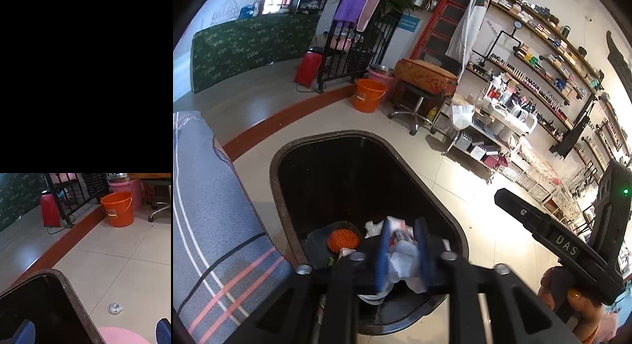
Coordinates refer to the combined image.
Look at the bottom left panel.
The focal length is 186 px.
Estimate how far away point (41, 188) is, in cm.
253.8
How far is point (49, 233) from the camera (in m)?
1.61
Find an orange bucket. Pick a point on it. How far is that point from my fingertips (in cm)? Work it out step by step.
Where the fingertips would meet: at (98, 325), depth ≈ 12.9 cm
Orange bucket: at (118, 209), depth ≈ 147.3 cm
Ahead = object depth - fingertip depth = 147.3 - 12.9 = 134.4 cm
Right of the fingertips ≈ 17.6 cm
Down from the fingertips ≈ -58.2 cm
Straight-line distance = √(ahead² + right² + down²) = √(134.4² + 17.6² + (-58.2)²) = 147.5 cm
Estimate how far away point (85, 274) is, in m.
1.25
